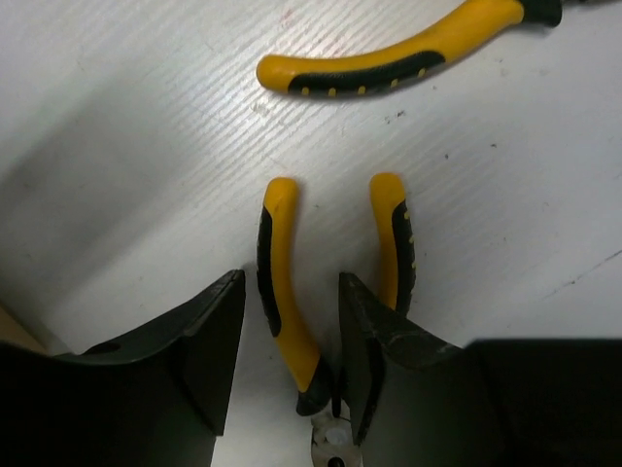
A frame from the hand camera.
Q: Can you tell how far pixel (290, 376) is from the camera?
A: 16.3 cm.
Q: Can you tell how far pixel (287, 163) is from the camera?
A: 14.3 cm.
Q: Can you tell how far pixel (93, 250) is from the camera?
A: 15.6 cm.
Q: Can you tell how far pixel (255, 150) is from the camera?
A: 14.3 cm.
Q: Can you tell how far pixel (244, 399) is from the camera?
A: 16.8 cm.
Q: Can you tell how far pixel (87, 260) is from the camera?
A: 15.8 cm.
